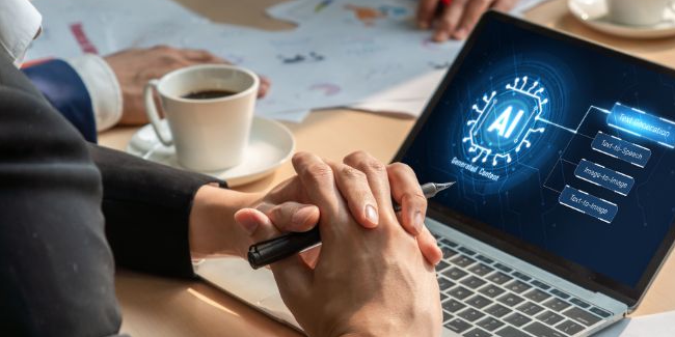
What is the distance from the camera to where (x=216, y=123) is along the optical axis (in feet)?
3.60

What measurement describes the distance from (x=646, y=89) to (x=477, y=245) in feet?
0.72

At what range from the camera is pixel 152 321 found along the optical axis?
88 centimetres

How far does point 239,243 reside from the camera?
3.01ft

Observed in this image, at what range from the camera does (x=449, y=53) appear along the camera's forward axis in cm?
143

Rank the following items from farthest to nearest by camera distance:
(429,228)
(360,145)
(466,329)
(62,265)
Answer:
1. (360,145)
2. (429,228)
3. (466,329)
4. (62,265)

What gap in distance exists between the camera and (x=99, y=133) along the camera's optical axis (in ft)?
4.09

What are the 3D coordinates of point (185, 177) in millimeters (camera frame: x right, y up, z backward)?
(-149, -9, -979)

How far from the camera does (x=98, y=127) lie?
1.24 meters

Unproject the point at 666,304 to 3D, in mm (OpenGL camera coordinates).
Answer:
(296, -123, -894)

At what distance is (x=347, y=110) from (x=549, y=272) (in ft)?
1.45

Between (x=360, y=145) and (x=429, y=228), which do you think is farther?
(x=360, y=145)

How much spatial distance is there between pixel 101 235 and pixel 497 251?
0.43 metres

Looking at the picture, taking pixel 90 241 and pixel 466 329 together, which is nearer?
pixel 90 241

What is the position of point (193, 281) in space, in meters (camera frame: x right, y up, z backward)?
(-0.14, -0.11, -0.94)

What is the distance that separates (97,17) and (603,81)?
0.88 metres

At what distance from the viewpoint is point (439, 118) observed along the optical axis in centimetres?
105

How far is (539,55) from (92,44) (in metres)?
0.73

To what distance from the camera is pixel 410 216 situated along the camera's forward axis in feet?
2.75

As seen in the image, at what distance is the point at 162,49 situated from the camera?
1.40 m

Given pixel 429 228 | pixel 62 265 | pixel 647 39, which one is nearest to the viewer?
pixel 62 265

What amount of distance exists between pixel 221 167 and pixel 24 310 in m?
0.56

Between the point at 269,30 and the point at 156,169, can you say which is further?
the point at 269,30
